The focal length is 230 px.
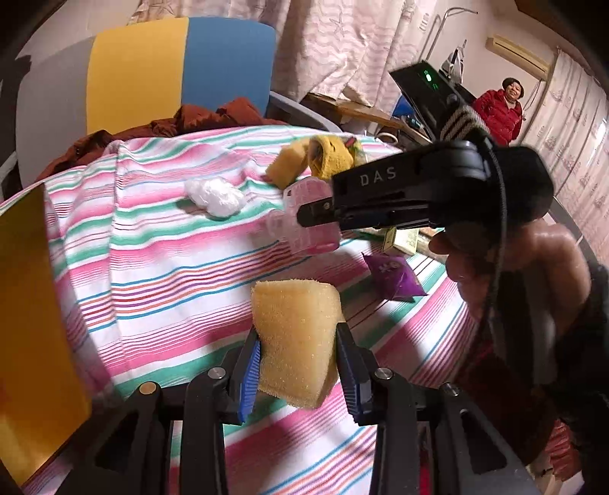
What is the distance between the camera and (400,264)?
21.5 centimetres

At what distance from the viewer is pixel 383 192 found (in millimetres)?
97

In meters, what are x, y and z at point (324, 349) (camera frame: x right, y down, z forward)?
(0.011, 0.036, 0.097)

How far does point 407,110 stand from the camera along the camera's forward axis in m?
1.408

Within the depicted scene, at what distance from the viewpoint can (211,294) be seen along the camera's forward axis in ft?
0.570

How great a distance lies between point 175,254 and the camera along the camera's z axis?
18.7 centimetres

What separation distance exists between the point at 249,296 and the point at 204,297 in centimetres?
3.6

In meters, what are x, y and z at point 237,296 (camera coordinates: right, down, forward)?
(-0.049, 0.024, 0.181)

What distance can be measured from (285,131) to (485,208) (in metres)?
0.433

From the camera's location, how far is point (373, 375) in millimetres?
77

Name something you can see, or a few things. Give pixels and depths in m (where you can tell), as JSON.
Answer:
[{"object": "dark red garment", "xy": [171, 130], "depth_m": 0.525}, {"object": "chair", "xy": [160, 69]}, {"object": "striped cloth", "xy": [171, 267], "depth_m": 0.178}, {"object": "yellow sponge", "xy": [295, 343], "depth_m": 0.095}, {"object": "small purple packet", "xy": [392, 278], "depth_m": 0.204}, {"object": "red jacket", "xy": [499, 114]}]

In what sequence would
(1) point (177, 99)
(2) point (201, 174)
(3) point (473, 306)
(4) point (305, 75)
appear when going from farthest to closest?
(4) point (305, 75), (1) point (177, 99), (2) point (201, 174), (3) point (473, 306)

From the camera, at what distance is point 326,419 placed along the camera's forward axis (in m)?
0.132

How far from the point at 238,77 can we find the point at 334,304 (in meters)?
0.964

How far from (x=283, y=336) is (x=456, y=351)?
20.4 centimetres

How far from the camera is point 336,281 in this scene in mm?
217

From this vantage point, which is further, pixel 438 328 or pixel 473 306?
pixel 438 328

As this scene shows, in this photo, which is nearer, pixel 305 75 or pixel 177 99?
pixel 177 99
